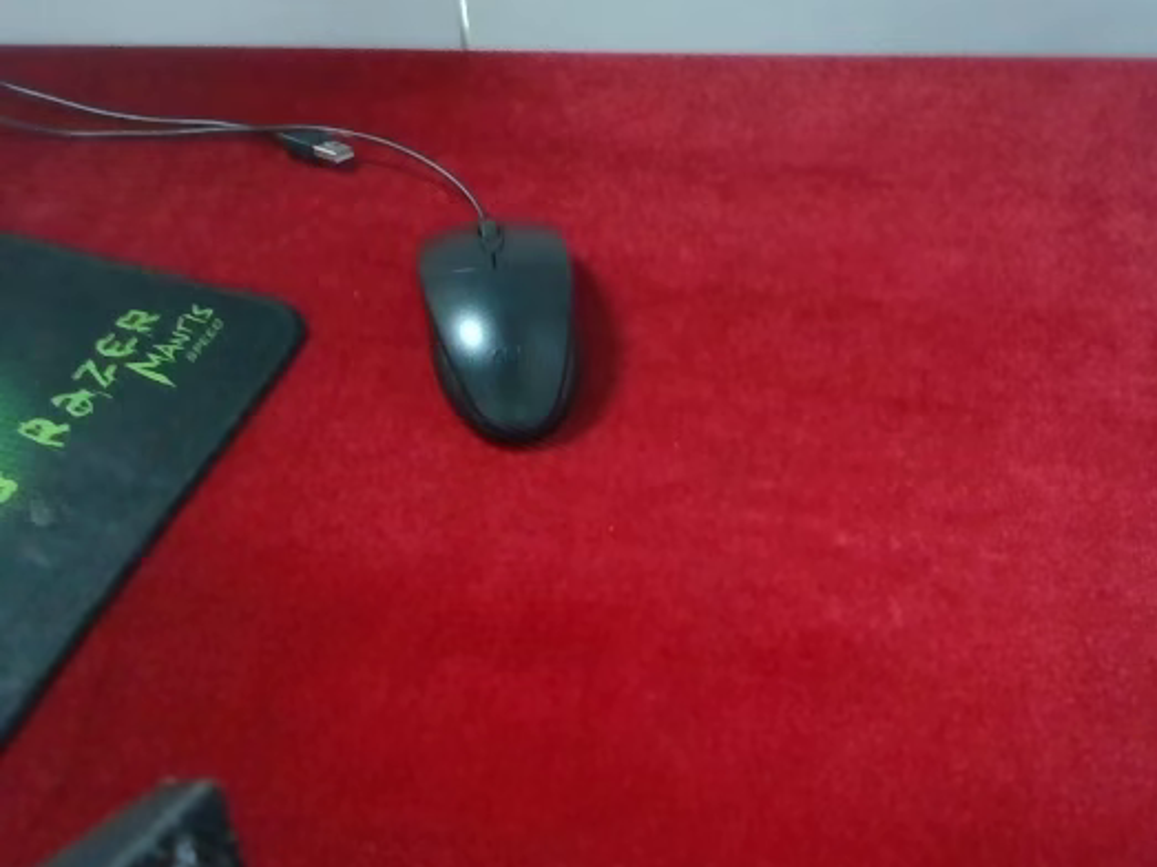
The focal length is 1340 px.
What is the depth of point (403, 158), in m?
0.59
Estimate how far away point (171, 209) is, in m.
0.56
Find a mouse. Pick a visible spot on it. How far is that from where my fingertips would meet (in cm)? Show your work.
Where the fingertips would meet: at (740, 858), depth ≈ 12.0 cm
Mouse: at (498, 279), depth ≈ 48.5 cm
Forward = object depth − fingertip depth = 48.5 − 12.0 = 36.5 cm
Right of the fingertips ≈ -7.9 cm
Down from the fingertips ≈ -11.7 cm
Distance = √(forward² + right² + down²) = √(36.5² + (-7.9)² + (-11.7)²) = 39.1 cm
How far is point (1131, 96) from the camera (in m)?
0.65
